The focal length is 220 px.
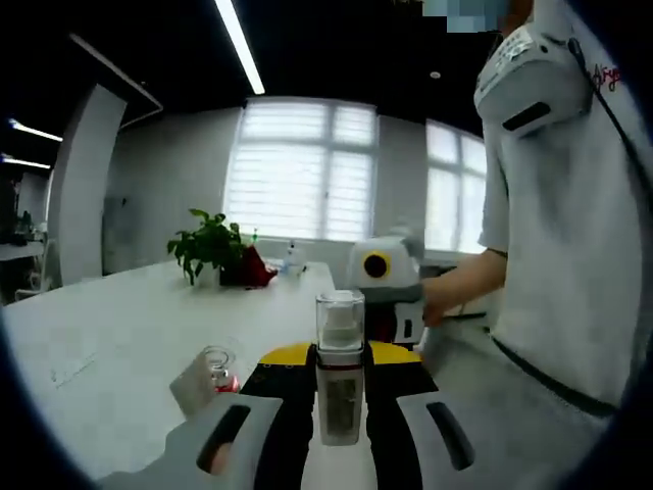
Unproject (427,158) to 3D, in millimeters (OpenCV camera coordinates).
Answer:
(1255, -1136, 2497)

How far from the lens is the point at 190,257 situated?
811mm

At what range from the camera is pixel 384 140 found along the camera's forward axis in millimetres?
2435

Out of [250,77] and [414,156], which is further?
[414,156]

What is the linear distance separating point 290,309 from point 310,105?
2598 mm

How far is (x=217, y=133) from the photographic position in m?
2.244

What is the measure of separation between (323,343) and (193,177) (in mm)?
2902

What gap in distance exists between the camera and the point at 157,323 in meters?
0.456

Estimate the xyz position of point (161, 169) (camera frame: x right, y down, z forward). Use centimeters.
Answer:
(-232.8, -103.0, 215.8)

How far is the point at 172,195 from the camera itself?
7.250ft

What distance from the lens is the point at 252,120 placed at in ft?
7.651

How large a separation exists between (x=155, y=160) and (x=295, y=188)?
7.080 ft

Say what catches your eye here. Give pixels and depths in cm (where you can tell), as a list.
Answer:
- potted plant (207, 242): 81.9 cm
- small pump bottle (340, 373): 10.2 cm
- white short-sleeved shirt (571, 204)

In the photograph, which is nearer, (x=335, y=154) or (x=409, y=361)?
(x=409, y=361)

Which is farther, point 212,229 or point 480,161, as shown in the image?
point 480,161

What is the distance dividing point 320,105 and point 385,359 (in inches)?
116.46

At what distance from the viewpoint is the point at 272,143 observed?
7.829 feet

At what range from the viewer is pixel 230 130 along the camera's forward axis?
2.262 meters
